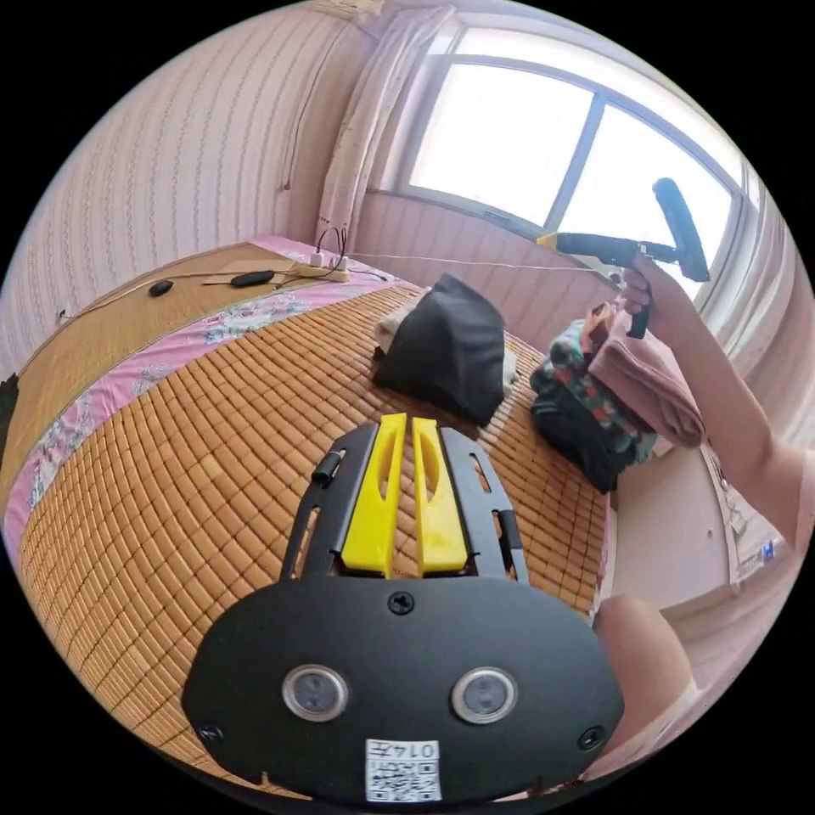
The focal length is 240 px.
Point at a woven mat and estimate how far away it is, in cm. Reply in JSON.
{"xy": [212, 441], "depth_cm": 29.9}
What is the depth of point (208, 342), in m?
0.43
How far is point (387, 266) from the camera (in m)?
1.43
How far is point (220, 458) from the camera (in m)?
0.29
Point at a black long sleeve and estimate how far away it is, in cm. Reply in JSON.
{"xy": [446, 348], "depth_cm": 39.6}
